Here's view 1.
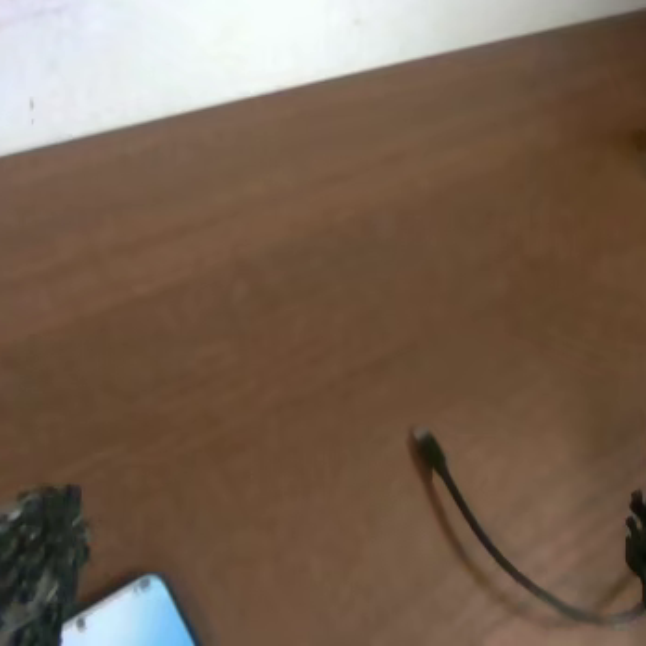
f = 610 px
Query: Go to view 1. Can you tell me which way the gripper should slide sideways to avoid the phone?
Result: right
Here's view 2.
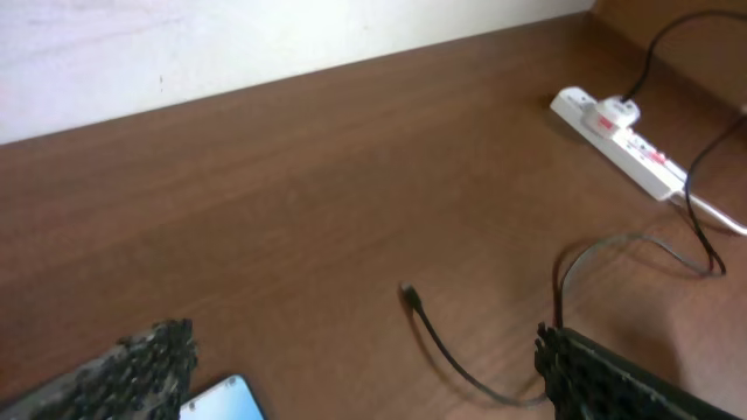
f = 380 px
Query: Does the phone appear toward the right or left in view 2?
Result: left
